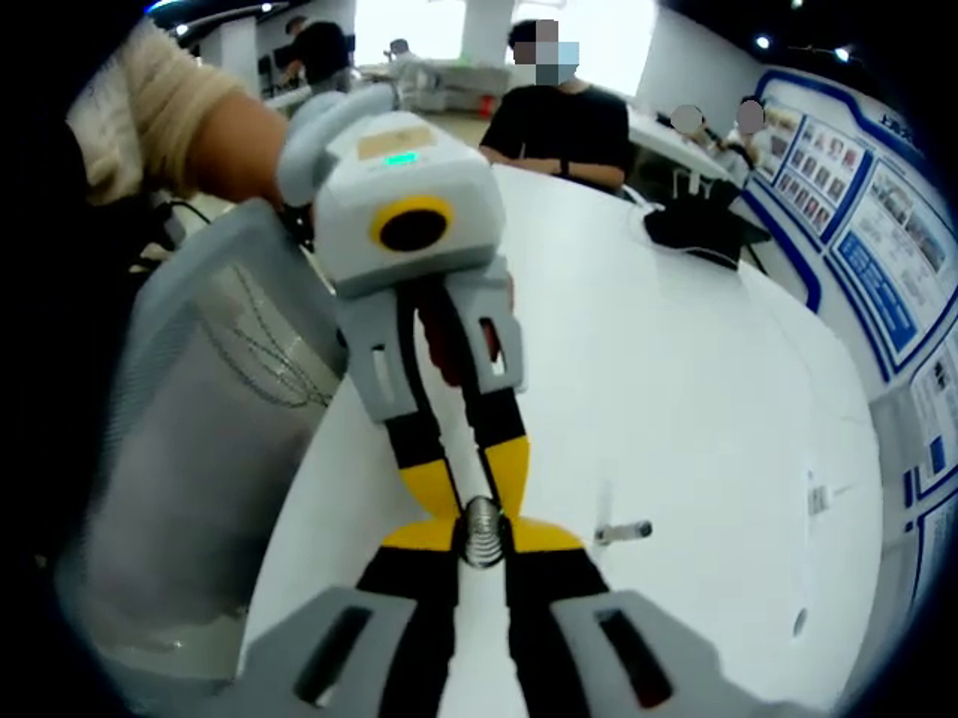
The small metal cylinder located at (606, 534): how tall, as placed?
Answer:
0.06 metres
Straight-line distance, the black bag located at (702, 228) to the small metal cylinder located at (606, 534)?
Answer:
0.49 metres
